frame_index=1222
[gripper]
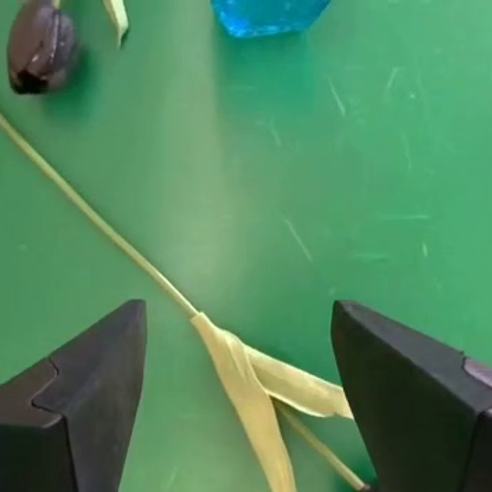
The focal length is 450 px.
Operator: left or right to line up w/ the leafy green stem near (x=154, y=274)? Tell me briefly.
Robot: Confirmed: left.
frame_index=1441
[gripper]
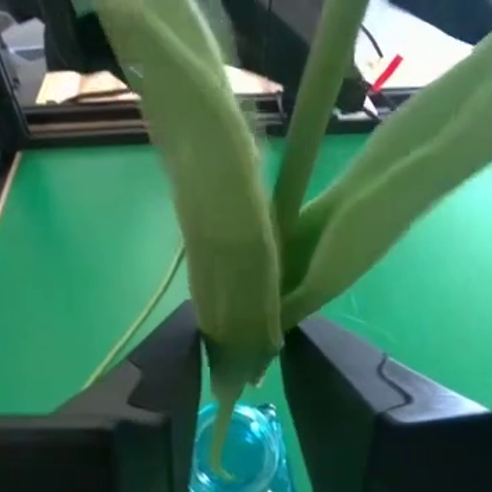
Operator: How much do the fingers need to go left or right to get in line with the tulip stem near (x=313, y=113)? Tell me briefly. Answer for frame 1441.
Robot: Something like 0.7 centimeters right.
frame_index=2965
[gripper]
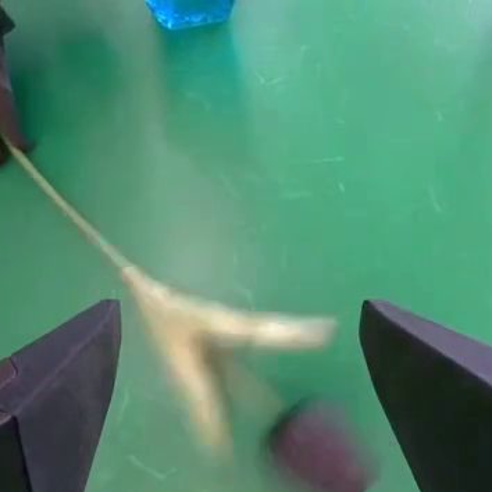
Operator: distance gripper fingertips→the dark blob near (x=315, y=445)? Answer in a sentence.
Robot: Distance is 13.4 centimeters.
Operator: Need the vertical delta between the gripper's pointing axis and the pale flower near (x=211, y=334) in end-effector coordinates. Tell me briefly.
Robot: Just 6.9 centimeters down.
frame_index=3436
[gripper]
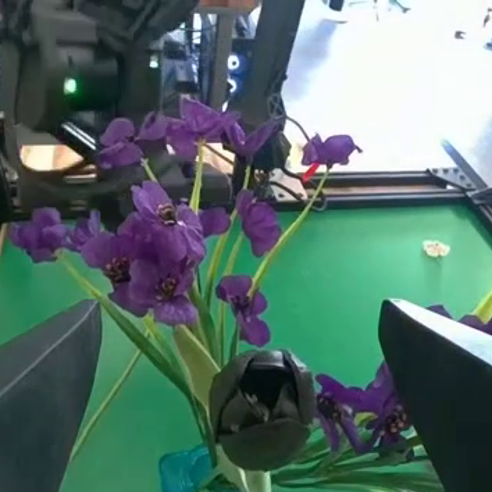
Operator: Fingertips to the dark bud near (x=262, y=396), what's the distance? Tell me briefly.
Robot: About 4.0 centimeters from the dark bud near (x=262, y=396).
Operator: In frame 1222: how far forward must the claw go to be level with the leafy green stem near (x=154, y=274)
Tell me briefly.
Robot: 11.1 centimeters more.
